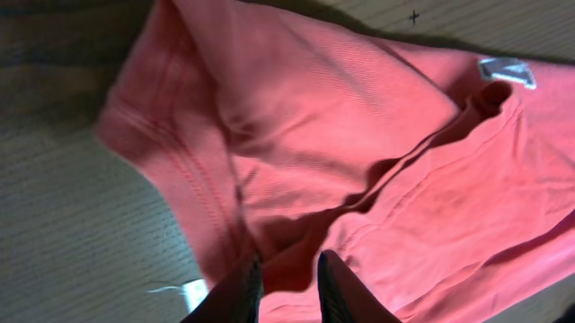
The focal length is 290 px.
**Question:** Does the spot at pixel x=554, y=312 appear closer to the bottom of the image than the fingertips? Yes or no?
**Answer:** Yes.

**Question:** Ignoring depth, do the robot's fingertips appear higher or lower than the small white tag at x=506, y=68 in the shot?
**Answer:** Lower.

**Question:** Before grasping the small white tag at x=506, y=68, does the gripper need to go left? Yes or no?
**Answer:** No

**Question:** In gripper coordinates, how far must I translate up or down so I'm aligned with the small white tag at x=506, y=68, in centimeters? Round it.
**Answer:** 5 cm up.

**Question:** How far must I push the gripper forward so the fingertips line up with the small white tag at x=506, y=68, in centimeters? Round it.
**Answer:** 11 cm forward.

